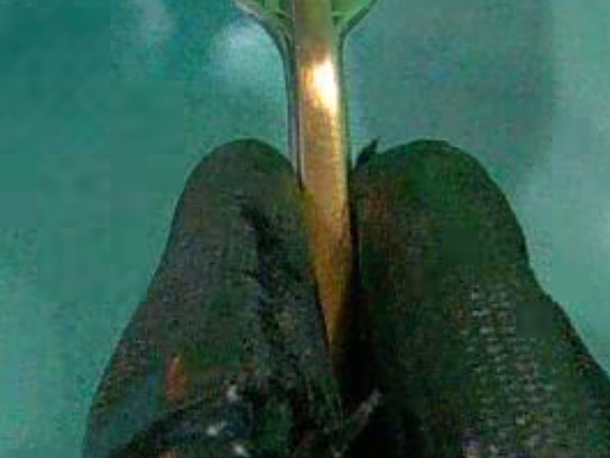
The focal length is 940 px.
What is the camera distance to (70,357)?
13.5 cm

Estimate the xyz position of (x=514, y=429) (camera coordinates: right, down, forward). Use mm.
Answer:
(14, 13, 64)

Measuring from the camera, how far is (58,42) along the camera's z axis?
0.152 meters

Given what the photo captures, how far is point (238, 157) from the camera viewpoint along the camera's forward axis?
0.302 ft

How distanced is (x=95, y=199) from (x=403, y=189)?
0.251ft

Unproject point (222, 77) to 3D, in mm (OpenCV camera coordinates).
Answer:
(-14, -26, 157)

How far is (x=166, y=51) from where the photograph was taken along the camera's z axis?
15.7 centimetres

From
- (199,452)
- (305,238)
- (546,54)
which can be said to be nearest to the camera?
(199,452)

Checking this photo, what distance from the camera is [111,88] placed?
0.508ft

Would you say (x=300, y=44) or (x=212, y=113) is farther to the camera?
(x=212, y=113)

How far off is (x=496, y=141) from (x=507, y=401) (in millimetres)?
91

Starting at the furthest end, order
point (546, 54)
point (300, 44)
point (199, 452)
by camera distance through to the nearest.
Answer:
point (546, 54), point (300, 44), point (199, 452)

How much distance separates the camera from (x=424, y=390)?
0.224ft

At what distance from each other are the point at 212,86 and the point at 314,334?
9.2 cm

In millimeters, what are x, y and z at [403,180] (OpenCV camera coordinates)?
(9, -5, 86)

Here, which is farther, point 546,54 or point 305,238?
point 546,54

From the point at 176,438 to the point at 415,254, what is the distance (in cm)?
2.6

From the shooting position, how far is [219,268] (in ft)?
0.240

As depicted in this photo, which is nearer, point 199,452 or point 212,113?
point 199,452

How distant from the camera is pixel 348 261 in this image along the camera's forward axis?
9.2 cm

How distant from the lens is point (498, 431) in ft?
0.210

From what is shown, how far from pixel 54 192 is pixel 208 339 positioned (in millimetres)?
88
